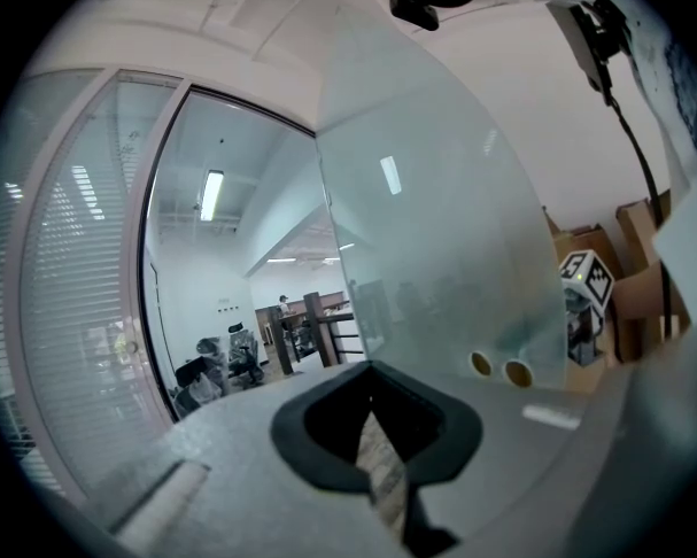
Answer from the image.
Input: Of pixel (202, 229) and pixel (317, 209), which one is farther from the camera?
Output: pixel (202, 229)
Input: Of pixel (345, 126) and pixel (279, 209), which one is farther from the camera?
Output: pixel (279, 209)
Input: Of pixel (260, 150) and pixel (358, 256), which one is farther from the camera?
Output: pixel (260, 150)
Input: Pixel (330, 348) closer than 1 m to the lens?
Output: no
